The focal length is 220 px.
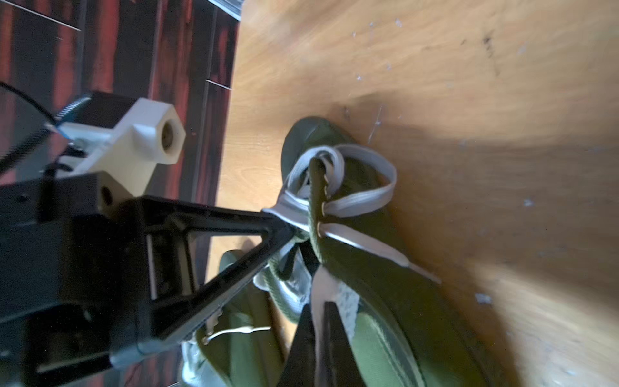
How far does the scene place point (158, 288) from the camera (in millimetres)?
83

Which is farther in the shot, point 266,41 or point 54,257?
point 266,41

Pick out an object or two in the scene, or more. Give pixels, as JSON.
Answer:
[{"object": "white lining strip", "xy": [347, 301]}]

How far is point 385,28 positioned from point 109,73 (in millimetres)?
588

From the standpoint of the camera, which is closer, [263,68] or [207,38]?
[263,68]

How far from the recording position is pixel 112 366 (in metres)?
0.074

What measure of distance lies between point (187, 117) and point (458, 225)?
63.3 centimetres

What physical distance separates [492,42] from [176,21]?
645 millimetres

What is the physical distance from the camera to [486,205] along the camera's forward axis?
0.128 m

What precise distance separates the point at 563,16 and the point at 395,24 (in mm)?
106

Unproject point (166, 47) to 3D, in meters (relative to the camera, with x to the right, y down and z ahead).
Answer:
(-0.345, -0.318, 0.512)

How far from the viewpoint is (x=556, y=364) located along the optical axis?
103 millimetres

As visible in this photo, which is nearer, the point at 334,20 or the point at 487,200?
the point at 487,200

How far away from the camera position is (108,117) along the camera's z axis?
0.120 m

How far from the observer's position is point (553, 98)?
111 mm

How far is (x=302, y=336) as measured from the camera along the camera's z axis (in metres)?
0.077

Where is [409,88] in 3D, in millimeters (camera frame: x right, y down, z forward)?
(77, -76, 170)

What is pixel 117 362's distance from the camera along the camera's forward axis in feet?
0.236
